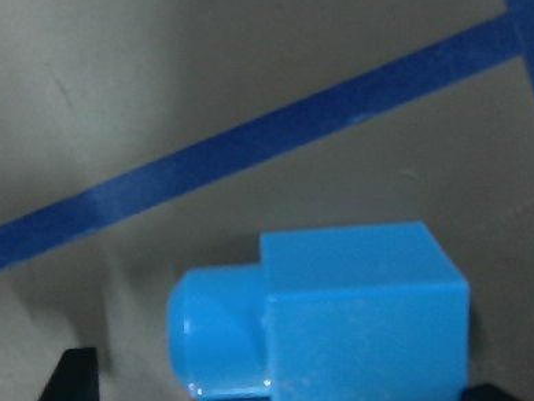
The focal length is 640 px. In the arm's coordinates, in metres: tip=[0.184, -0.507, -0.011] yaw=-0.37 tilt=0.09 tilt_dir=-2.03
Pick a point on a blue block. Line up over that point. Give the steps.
Blue block: pixel (332, 344)
Where the gripper would land: (283, 358)
Offset right in the picture: about 0.007 m
Offset up in the picture: about 0.023 m
Picture right, in the arm's axes = (cos(yaw), sin(yaw)) = (cos(-0.37), sin(-0.37)) = (0.932, -0.362)
Picture up, in the arm's axes = (-sin(yaw), cos(yaw)) = (0.362, 0.932)
Move = offset right * picture right + offset up * picture up = 0.007 * (0.932, -0.362) + 0.023 * (0.362, 0.932) = (0.015, 0.019) m
Target = tip + move = (0.184, -0.507) + (0.015, 0.019) = (0.199, -0.488) m
Length of the move = sqrt(0.015^2 + 0.019^2) = 0.024 m
Lined up to begin with (within 0.02 m)? 0.024 >= 0.02, so no
